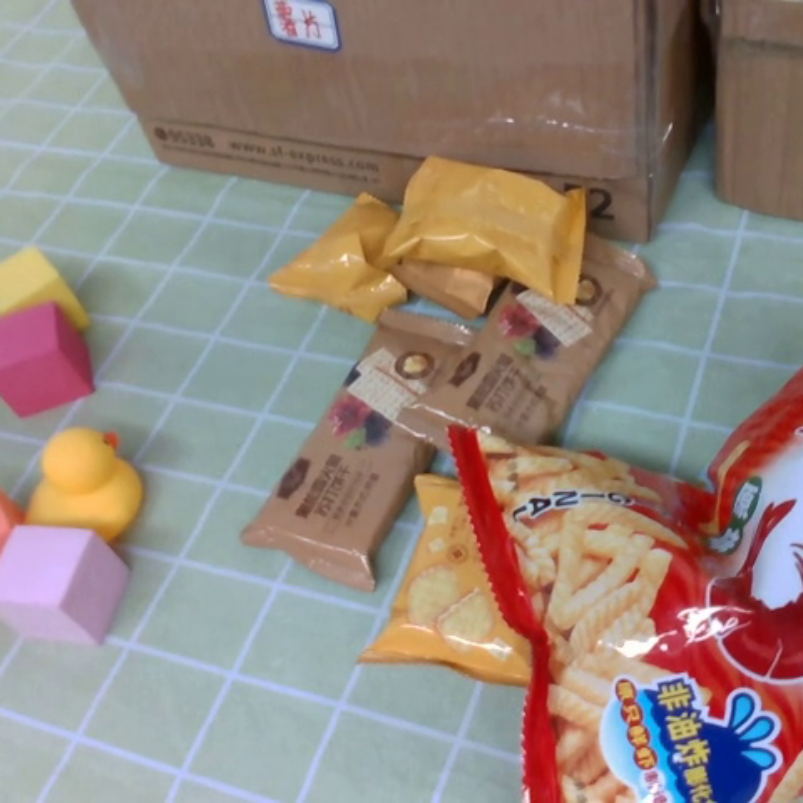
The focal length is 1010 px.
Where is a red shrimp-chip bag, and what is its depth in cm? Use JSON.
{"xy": [681, 619], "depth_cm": 31.1}
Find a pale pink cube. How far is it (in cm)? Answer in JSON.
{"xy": [56, 584], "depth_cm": 39.2}
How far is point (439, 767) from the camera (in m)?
0.373
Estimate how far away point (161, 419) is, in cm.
49.0
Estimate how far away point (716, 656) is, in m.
0.307
